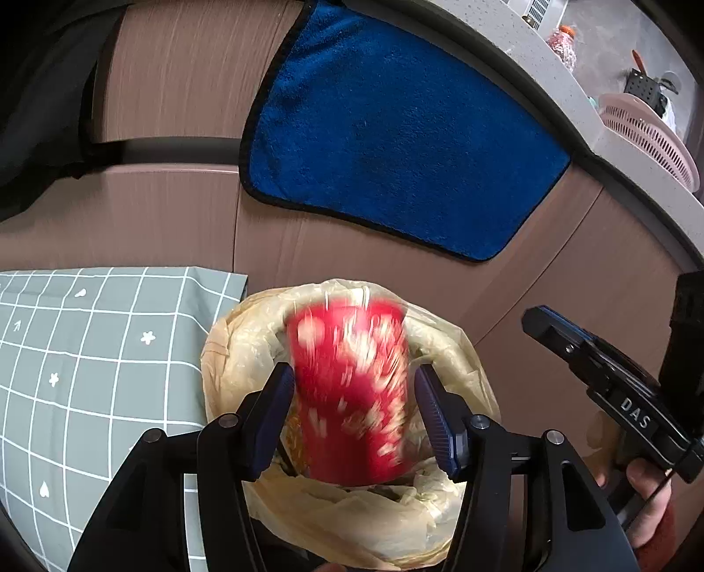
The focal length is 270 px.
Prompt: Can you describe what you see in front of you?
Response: A red patterned cup is between my two black gripper fingers, above a bin lined with a yellowish plastic bag. Behind it are wood-look cabinet fronts with a blue towel hanging over them, and a grey-green cloth with white grid lines is on the left. At the right, a hand is holding a black device marked 'DAS', and a pink basket sits on the counter above.

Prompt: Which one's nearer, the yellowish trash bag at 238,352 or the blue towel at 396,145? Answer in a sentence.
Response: Out of the yellowish trash bag at 238,352 and the blue towel at 396,145, closest to the camera is the yellowish trash bag.

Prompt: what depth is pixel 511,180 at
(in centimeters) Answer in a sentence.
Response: Judging by eye, pixel 511,180 is 26.4 centimeters from the camera.

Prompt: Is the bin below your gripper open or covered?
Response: It is open at the top.

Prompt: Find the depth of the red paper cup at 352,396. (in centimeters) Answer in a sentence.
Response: The depth of the red paper cup at 352,396 is 9.9 centimeters.

